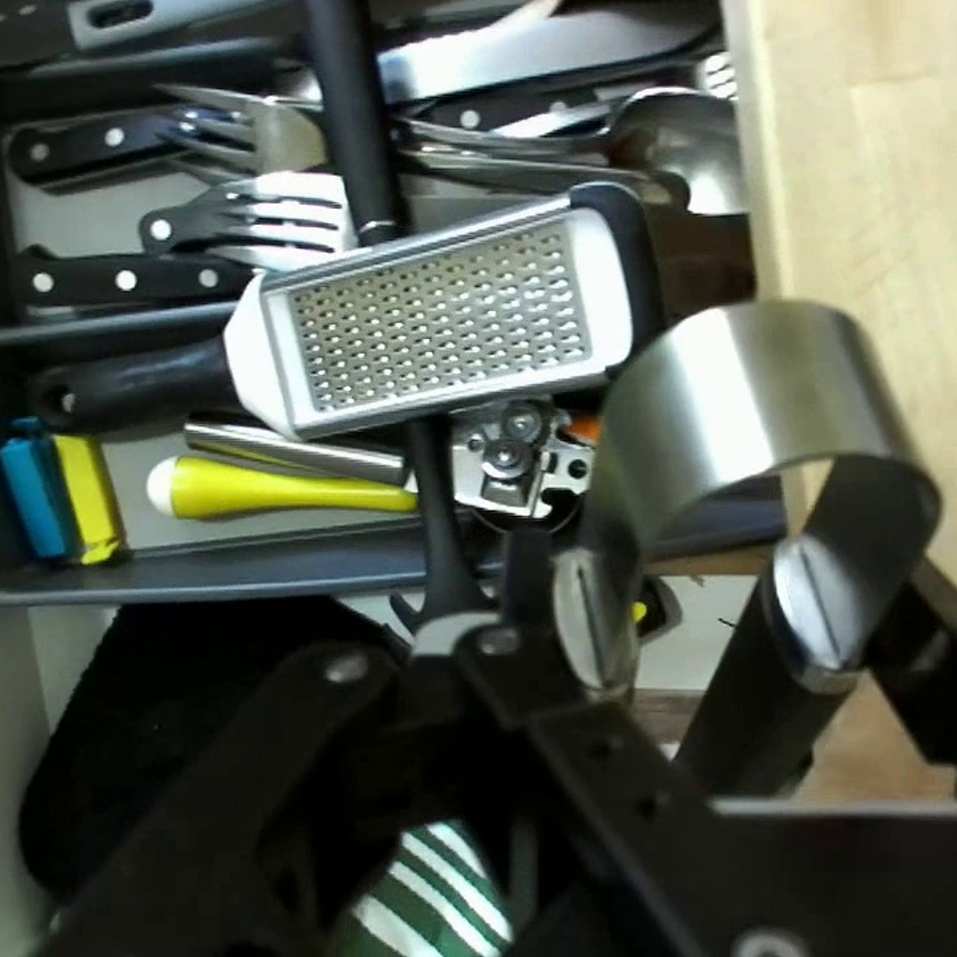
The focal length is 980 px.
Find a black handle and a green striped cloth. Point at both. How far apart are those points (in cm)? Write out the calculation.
Black handle: at (153, 387), depth ≈ 39.9 cm
Green striped cloth: at (425, 915), depth ≈ 41.8 cm
Difference across the image ≈ 25.0 cm
Depth difference = 41.8 - 39.9 = 1.9 cm
Distance = √(difference across the image² + depth difference²) = √(25.0² + 1.9²) = 25.1 cm
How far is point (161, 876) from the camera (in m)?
0.084
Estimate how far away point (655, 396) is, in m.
0.135
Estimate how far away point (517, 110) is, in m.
0.409
